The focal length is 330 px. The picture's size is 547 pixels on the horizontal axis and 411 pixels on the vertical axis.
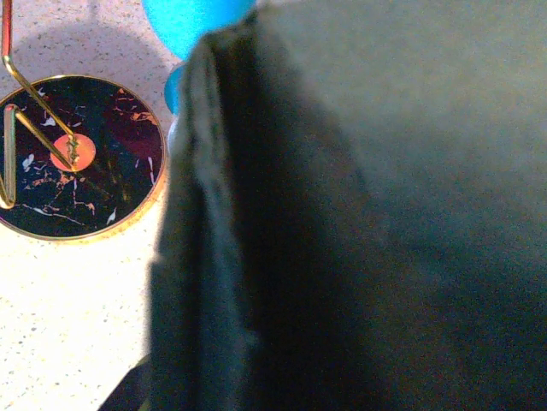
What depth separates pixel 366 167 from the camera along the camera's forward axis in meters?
0.210

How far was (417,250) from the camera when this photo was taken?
19.9 cm

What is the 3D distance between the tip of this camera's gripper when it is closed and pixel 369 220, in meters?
0.126

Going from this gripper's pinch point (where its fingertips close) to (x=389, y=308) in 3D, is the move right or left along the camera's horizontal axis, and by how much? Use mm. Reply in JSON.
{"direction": "right", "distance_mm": 63}

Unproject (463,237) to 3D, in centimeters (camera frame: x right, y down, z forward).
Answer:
(11.3, 1.9, 19.6)

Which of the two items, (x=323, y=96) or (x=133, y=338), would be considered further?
(x=133, y=338)

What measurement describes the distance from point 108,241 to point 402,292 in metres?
0.243

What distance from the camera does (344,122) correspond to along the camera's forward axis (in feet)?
0.688

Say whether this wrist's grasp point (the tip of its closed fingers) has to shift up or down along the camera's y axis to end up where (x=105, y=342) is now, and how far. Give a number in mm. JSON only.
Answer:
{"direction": "down", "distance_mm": 79}

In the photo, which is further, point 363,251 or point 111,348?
point 111,348

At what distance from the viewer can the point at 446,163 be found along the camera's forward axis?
204 millimetres

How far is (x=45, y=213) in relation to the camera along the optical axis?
0.269 metres

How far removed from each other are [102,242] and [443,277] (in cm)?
26.8

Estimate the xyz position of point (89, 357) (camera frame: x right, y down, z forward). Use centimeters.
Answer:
(-14.9, 12.3, 26.7)

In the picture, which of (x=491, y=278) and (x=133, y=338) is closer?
(x=491, y=278)

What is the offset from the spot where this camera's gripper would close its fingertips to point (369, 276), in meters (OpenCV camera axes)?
(0.053, 0.007, 0.096)

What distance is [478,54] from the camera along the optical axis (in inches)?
8.05

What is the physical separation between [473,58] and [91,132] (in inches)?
11.81

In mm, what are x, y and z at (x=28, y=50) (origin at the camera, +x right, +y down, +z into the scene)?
(-239, -150, 322)

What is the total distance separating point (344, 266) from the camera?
18.7 cm

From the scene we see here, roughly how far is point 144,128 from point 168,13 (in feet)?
0.398

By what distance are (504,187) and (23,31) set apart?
1.433 feet

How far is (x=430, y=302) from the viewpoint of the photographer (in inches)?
7.40

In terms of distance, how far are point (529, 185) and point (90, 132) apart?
1.089 ft

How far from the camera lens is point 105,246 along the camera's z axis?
0.291 metres
